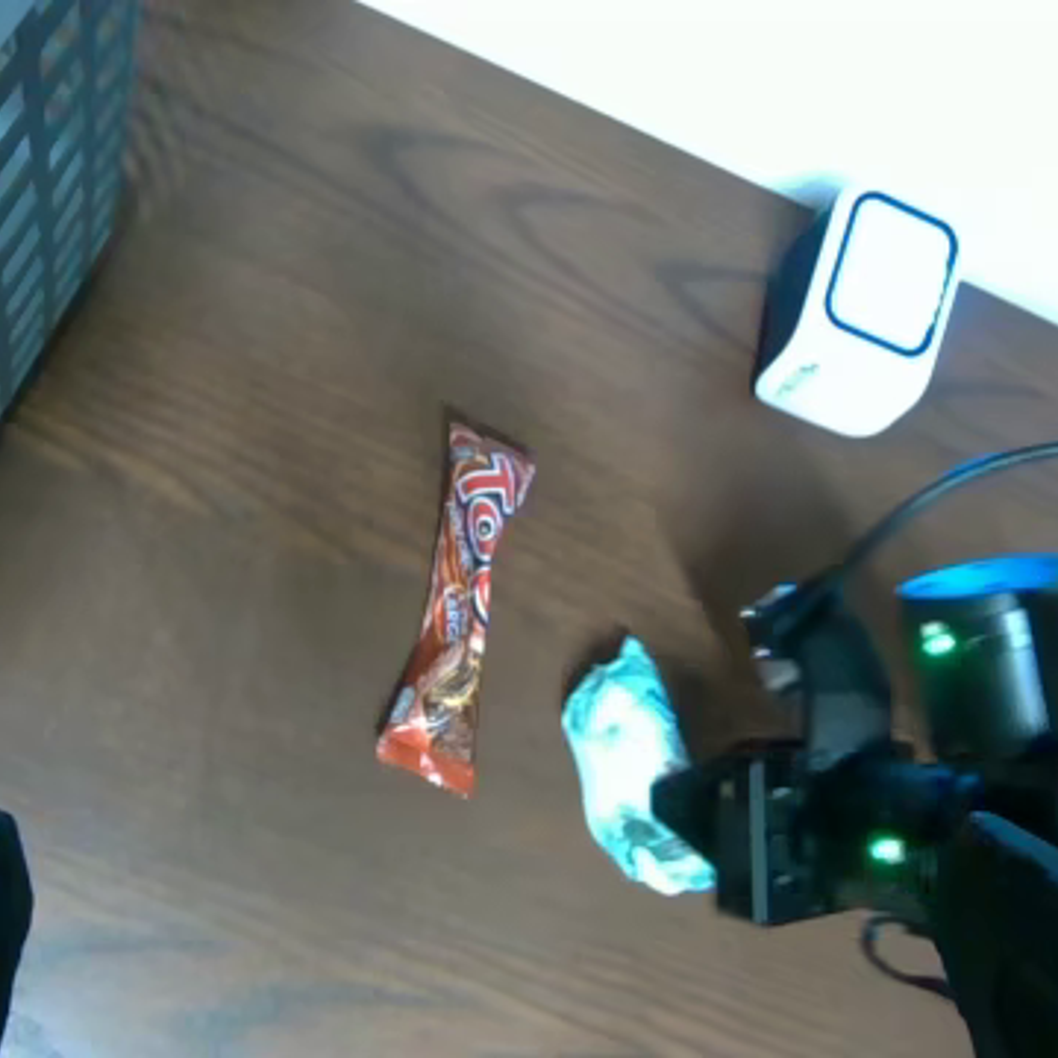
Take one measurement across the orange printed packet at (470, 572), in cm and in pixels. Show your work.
True span ≈ 16.9 cm
Edge pixels: (423, 777), (500, 445)
Apparent span = √((500 − 423)² + (777 − 445)²) = 341 px
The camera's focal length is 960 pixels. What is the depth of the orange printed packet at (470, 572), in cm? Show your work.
Depth = focal length × true span ÷ apparent span = 960 × 16.9 ÷ 341 = 47.6 cm
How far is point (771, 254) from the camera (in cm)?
63.1
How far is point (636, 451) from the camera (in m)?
0.55
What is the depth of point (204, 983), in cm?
40.9
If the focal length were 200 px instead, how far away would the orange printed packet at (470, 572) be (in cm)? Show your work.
Depth = focal length × true span ÷ apparent span = 200 × 16.9 ÷ 341 = 9.9 cm
